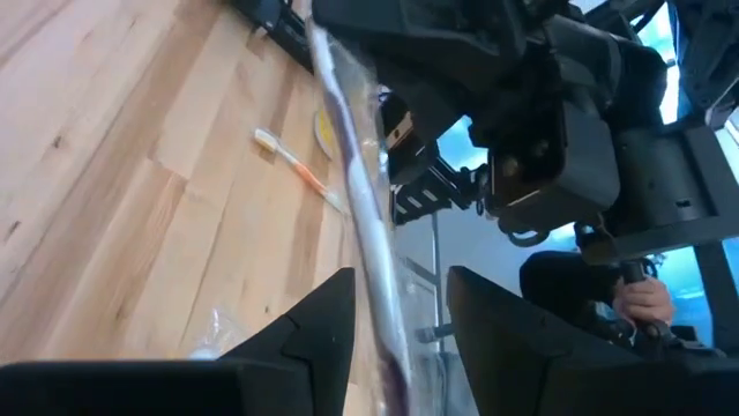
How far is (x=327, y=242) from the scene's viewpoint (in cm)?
50.0

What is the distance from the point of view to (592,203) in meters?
0.158

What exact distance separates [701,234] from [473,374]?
16.0cm

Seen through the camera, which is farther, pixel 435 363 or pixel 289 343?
pixel 435 363

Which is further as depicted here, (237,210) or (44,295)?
(237,210)

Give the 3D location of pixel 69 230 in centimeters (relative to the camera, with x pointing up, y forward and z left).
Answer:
(-1.5, 28.3, 23.1)

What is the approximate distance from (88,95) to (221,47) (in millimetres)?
189

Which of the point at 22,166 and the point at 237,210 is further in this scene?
the point at 237,210

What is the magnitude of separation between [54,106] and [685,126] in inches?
17.23

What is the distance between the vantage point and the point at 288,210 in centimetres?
46.6

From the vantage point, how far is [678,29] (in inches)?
7.23

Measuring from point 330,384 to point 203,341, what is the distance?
30.7cm

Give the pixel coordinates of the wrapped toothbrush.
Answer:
(368,231)

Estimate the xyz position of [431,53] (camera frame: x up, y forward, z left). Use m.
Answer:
(0.065, 0.153, -0.024)

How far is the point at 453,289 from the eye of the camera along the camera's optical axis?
0.334 feet

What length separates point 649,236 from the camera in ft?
0.599

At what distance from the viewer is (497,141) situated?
7.62 inches

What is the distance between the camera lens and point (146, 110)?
0.366 meters
